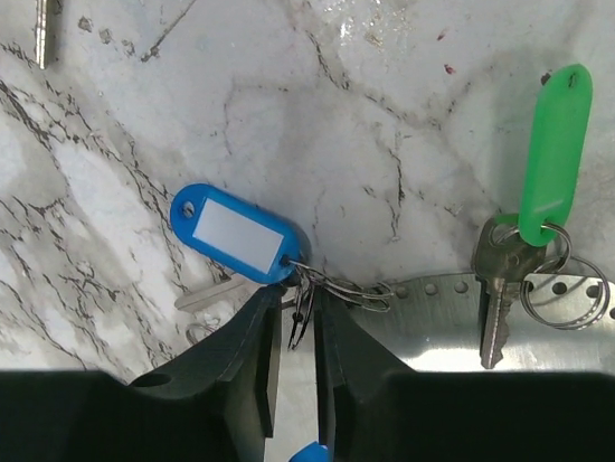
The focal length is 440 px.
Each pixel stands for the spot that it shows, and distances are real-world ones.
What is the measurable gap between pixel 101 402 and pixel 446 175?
0.117 meters

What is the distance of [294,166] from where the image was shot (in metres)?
0.142

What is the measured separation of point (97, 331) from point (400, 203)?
0.448 feet

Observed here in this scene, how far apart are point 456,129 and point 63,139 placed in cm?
13.4

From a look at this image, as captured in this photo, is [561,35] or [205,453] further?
[561,35]

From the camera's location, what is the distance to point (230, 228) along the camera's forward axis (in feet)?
0.480

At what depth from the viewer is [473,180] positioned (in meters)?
0.132

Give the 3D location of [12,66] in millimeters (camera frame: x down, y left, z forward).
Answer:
(-56, 101, 153)

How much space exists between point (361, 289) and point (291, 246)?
0.096 feet

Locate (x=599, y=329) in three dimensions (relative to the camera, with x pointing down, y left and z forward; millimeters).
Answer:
(31, -93, 135)

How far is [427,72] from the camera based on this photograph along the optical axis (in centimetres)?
12.5

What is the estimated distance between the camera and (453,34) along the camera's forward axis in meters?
0.121

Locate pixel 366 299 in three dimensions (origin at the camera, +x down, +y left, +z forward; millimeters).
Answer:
(23, -20, 150)

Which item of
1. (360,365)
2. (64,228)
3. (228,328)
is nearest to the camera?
(360,365)

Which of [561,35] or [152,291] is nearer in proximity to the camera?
[561,35]

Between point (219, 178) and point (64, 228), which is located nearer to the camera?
point (219, 178)

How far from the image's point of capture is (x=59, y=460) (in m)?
0.032

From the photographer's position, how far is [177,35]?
0.137 meters

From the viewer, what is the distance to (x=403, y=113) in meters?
0.130

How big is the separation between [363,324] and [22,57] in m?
0.148

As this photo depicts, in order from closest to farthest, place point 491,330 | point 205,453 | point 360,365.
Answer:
point 205,453
point 360,365
point 491,330

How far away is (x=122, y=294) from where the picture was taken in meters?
0.175

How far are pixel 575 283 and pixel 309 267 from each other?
84mm
